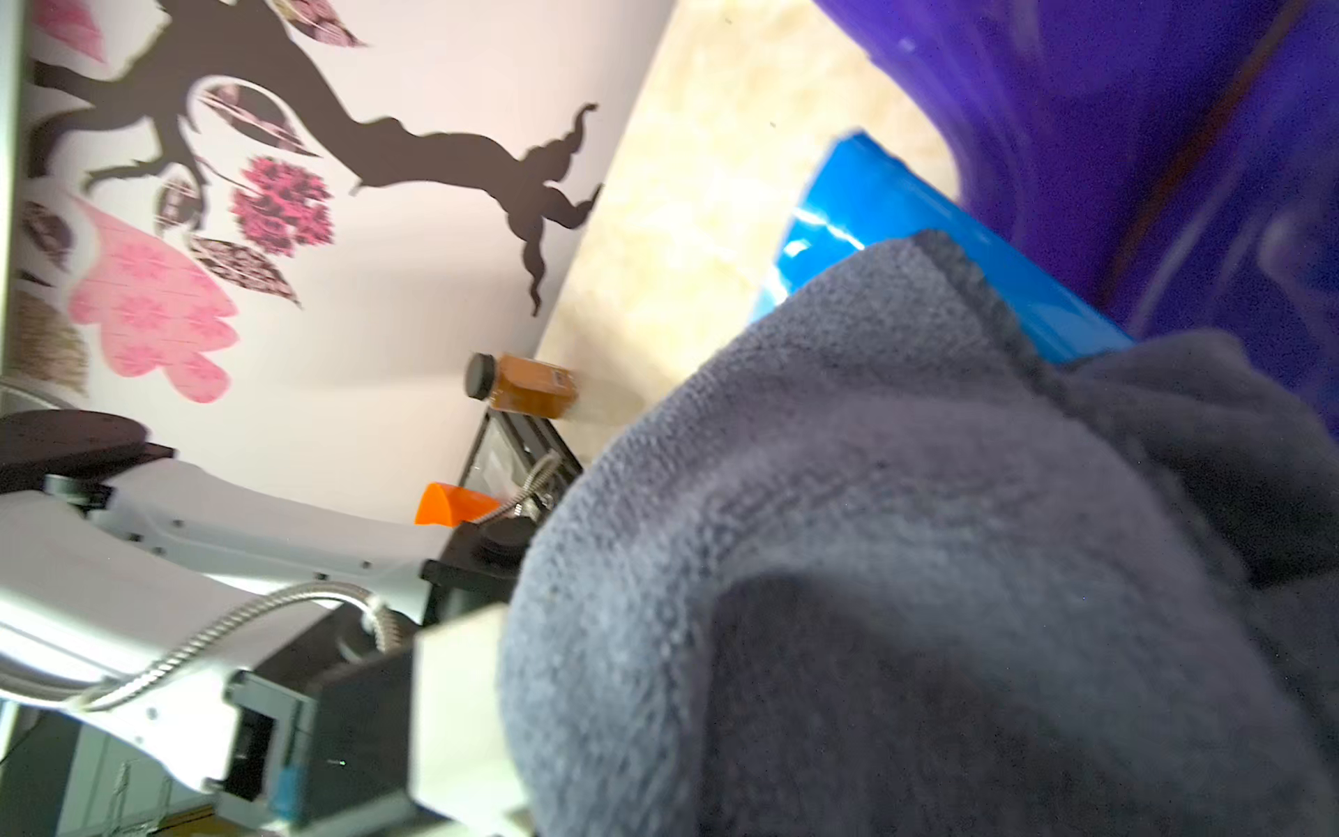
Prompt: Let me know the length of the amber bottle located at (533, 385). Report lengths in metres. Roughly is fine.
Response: About 0.11 m

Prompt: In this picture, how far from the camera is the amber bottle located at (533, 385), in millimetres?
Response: About 470 mm

